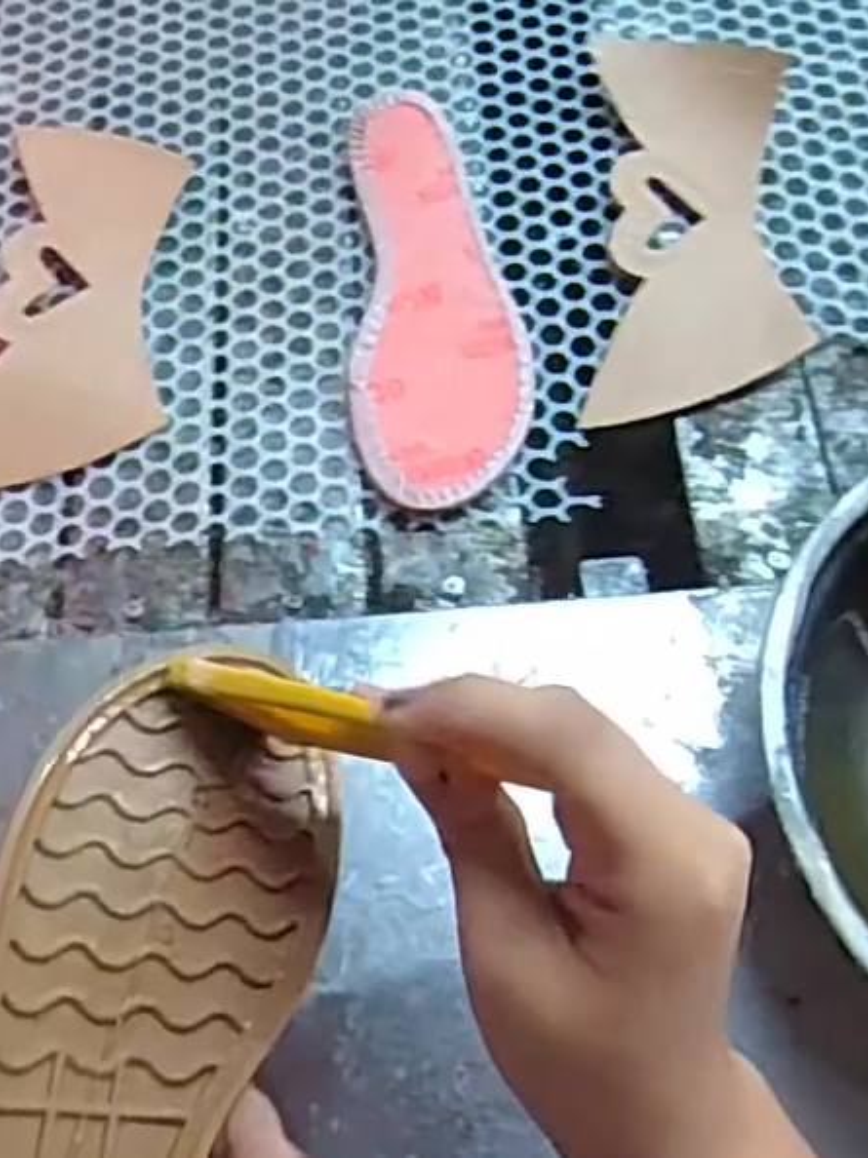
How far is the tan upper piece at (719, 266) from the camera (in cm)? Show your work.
Opposite edges: (705, 43), (693, 407)
Physical span ≈ 17.1 cm
Span in the image = sqrt((705 - 693)^2 + (407 - 43)^2) = 364 px
Focal length ≈ 1120 px
Distance = focal length * physical span / span in the image = 1120 * 17.1 / 364 = 52.6 cm
